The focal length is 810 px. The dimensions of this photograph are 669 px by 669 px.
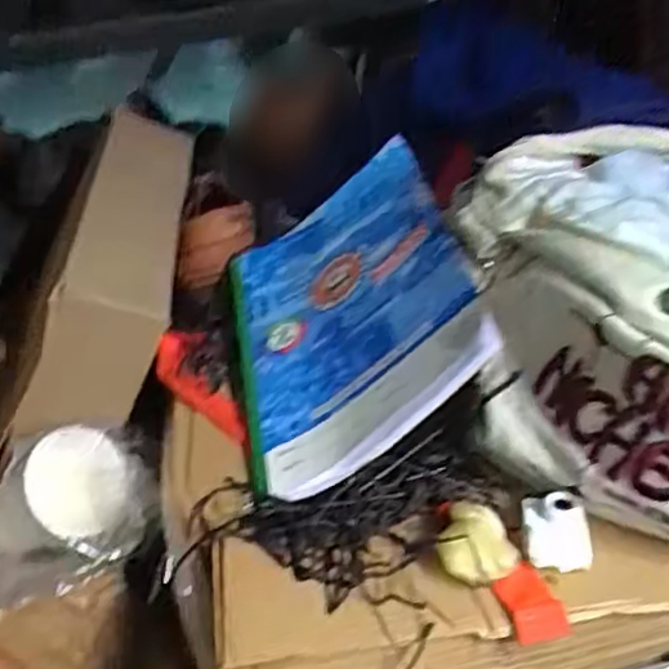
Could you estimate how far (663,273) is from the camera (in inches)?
14.39

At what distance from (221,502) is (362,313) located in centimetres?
14.3

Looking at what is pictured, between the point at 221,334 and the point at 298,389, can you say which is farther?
the point at 221,334

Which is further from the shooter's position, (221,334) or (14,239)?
(14,239)

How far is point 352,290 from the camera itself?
0.53 m

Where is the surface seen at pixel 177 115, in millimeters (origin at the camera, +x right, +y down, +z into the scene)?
(-203, -284, 1054)

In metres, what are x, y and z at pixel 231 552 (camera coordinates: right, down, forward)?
(-0.055, 0.115, 0.435)

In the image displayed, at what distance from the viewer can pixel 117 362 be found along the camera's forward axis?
0.57 m

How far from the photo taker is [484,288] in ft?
1.52

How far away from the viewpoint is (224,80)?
100.0cm

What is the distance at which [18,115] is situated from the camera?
1021mm

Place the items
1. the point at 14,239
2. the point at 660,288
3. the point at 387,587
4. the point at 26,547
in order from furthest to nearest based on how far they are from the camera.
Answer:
1. the point at 14,239
2. the point at 26,547
3. the point at 387,587
4. the point at 660,288

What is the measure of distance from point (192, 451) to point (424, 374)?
170 millimetres

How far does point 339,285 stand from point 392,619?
23.5cm

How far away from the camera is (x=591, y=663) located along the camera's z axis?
15.30 inches

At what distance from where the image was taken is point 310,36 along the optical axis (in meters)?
0.95

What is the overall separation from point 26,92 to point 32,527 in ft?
1.95

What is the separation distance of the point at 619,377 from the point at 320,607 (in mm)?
182

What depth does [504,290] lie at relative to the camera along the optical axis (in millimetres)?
455

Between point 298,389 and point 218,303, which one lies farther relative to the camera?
point 218,303

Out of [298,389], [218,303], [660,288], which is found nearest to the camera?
[660,288]

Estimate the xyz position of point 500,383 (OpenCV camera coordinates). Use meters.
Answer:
(0.091, 0.027, 0.443)

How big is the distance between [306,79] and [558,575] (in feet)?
2.59
